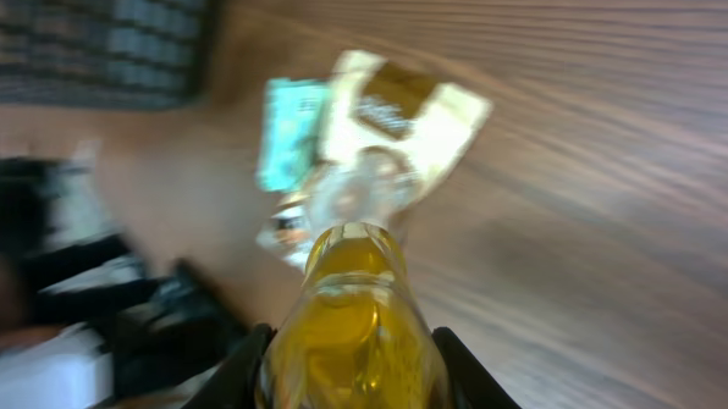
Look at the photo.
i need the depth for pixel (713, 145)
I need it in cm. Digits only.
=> 23.8
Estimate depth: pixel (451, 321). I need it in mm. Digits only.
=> 341
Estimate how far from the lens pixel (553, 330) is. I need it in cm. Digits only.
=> 29.3
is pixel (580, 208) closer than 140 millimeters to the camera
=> nope
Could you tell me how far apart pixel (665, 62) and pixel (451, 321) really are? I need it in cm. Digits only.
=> 24.3
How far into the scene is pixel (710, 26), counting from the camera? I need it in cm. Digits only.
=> 23.8
